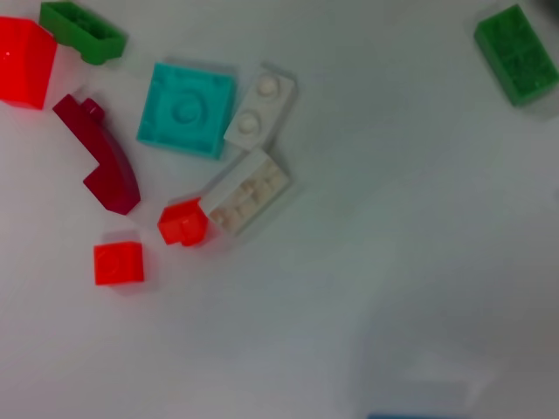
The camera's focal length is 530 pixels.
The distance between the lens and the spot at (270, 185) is 20.0 cm.
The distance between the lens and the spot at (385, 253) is 19.5 cm.
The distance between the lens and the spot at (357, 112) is 20.5 cm.
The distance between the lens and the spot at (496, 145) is 19.5 cm.
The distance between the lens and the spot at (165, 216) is 20.1 cm.
